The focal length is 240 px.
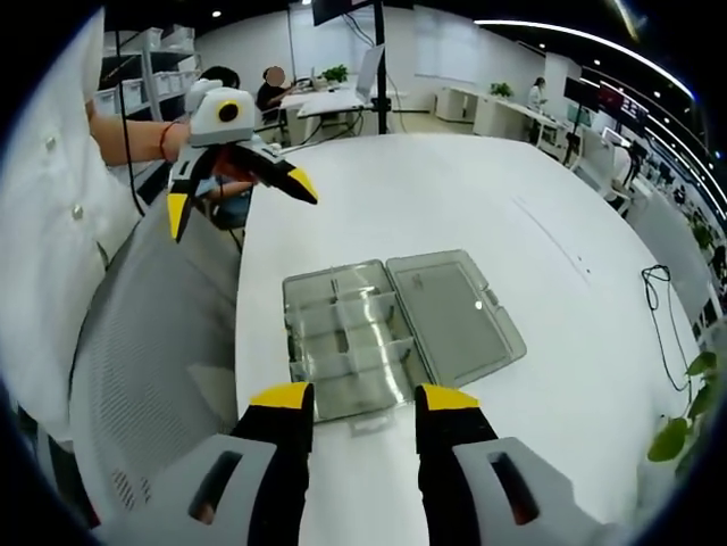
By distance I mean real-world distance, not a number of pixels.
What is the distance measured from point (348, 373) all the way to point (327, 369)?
2.4cm

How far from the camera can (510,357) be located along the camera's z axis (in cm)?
20.3

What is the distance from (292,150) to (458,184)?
514 millimetres

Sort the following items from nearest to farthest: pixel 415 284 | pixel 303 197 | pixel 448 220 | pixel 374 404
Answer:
1. pixel 374 404
2. pixel 303 197
3. pixel 415 284
4. pixel 448 220

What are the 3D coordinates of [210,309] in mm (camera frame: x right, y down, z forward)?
(-210, 43, 280)

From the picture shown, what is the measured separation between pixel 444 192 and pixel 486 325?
321 mm

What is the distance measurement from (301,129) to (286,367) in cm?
266.4

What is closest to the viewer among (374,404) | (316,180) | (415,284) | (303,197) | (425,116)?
(374,404)

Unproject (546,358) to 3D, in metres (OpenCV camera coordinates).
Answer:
(0.228, 0.100, 0.223)

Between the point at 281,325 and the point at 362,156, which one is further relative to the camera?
the point at 362,156

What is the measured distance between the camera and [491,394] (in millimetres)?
208

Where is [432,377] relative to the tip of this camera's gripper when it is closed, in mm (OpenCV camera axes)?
(55, 23, 64)

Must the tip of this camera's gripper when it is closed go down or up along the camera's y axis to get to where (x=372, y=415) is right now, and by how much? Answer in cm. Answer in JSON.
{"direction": "down", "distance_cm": 4.7}

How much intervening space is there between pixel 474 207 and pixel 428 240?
0.155 meters

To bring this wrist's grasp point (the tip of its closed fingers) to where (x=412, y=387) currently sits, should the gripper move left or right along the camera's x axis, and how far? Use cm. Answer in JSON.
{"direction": "right", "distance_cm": 4.5}

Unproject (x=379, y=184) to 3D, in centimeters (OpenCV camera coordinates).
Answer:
(3.4, -19.7, 48.0)

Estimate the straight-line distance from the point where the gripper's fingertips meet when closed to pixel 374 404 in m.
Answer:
0.104

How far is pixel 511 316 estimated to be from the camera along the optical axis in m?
0.267

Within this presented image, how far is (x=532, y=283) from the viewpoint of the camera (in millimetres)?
299

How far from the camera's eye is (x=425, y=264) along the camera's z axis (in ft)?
0.953

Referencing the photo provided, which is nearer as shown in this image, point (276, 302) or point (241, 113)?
point (241, 113)

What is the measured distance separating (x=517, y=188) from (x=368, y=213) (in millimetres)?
409

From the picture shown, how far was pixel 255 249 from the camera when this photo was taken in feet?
1.188

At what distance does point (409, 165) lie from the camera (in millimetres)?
546

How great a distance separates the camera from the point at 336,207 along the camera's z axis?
0.427m

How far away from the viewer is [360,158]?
58.0cm
